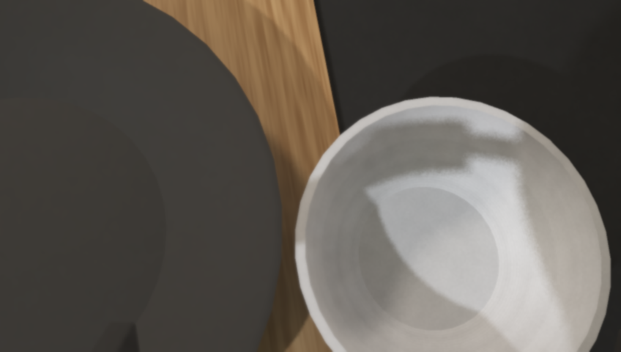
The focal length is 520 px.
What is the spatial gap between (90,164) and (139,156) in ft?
0.06

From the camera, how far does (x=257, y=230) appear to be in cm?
16.9

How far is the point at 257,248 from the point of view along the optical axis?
0.17 m

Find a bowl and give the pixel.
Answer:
[450,236]

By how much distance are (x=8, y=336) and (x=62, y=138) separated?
0.07 metres

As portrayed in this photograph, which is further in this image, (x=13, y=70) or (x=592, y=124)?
(x=592, y=124)

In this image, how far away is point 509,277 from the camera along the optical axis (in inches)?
7.32

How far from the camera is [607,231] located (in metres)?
0.20

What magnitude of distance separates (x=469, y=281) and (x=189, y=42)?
132 millimetres

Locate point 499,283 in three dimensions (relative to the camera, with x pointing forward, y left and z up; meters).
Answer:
(0.187, -0.068, -0.039)

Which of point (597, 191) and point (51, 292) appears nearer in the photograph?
point (51, 292)

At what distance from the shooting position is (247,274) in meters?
0.17

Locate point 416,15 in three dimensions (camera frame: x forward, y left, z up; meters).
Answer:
(0.224, -0.046, 0.070)

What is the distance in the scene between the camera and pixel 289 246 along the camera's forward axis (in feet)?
0.62

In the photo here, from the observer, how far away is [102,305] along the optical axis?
0.574 ft

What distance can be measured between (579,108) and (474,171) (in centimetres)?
6.5

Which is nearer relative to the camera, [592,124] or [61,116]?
[61,116]

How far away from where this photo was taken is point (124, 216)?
18.4 centimetres
